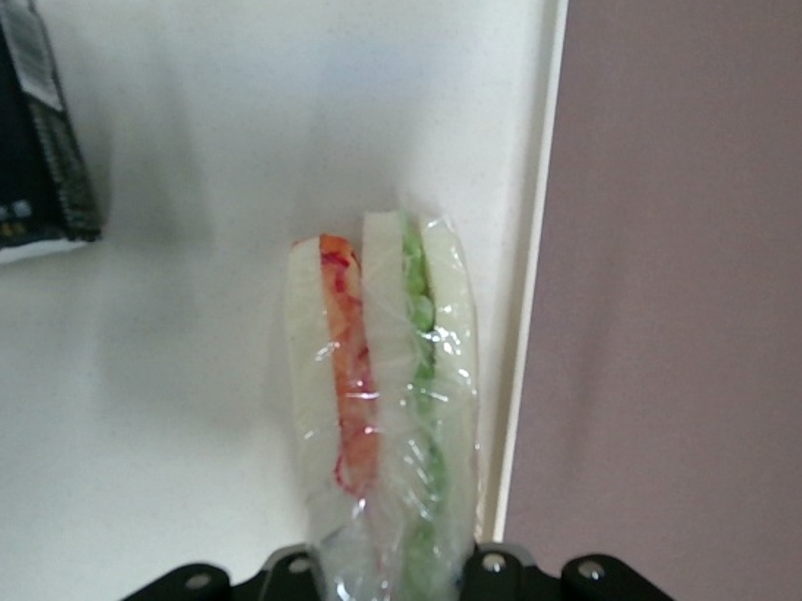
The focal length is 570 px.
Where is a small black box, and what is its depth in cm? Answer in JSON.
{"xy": [31, 201], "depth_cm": 14.6}
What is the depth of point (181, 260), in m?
0.180
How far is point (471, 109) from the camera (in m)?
0.191
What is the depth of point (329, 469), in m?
0.127
